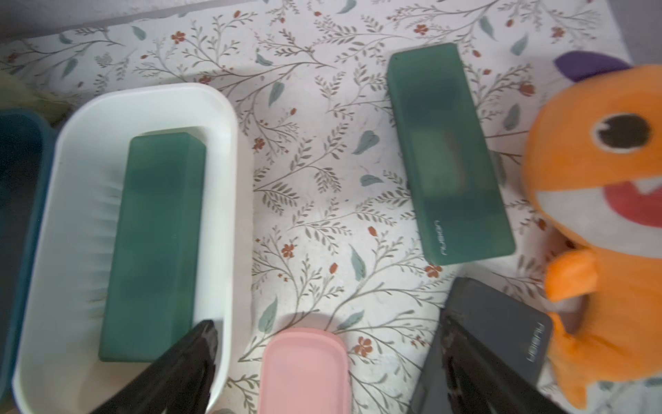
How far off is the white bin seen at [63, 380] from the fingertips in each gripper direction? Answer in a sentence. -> The white bin is 20.6 cm to the left, 10.6 cm down and 3.8 cm forward.
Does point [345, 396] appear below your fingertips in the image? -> Yes.
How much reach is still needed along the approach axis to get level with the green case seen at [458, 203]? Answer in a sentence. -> The green case seen at [458, 203] is 12.2 cm ahead.
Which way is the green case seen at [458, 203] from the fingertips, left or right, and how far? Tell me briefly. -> From here, 11.4 cm to the right.
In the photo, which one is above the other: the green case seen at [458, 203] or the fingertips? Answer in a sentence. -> In the photo, the green case seen at [458, 203] is above the fingertips.
